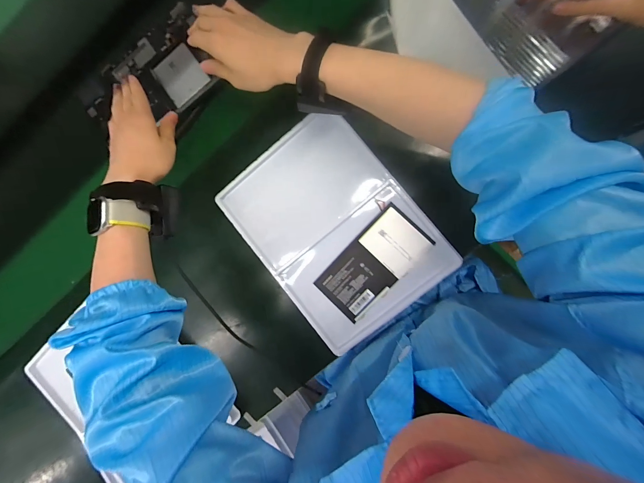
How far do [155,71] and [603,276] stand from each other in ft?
2.045

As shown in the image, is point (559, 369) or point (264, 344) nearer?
point (559, 369)

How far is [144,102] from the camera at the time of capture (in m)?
0.374

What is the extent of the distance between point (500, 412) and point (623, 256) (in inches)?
5.31

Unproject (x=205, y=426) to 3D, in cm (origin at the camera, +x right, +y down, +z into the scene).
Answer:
(-10.8, 17.1, 25.9)

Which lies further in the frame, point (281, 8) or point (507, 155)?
point (281, 8)

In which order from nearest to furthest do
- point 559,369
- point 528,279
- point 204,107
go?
point 559,369
point 528,279
point 204,107

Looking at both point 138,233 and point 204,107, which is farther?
point 204,107

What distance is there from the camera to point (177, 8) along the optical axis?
1.547 ft

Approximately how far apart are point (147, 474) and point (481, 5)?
0.627 metres

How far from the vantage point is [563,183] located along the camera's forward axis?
20.9cm

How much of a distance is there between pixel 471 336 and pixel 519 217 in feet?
0.409

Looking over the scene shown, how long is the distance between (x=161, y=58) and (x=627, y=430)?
2.234 feet

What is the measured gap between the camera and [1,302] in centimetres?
57.9

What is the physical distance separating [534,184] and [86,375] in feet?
1.377

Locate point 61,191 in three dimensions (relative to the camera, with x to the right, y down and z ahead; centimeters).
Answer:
(-56.4, -10.7, 60.6)

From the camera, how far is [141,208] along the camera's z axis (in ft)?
1.049

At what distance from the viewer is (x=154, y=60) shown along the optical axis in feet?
1.557

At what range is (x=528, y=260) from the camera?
9.66 inches

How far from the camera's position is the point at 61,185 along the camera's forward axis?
0.604 meters

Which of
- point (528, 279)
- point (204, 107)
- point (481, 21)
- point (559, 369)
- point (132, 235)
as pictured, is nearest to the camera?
point (559, 369)

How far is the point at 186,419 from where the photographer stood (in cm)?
25.3

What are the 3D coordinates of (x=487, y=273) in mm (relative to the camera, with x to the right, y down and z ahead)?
(302, 58, 512)
